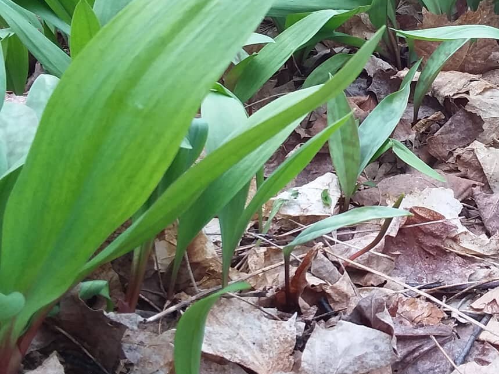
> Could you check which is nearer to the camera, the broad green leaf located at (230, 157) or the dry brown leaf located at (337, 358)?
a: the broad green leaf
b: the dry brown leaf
a
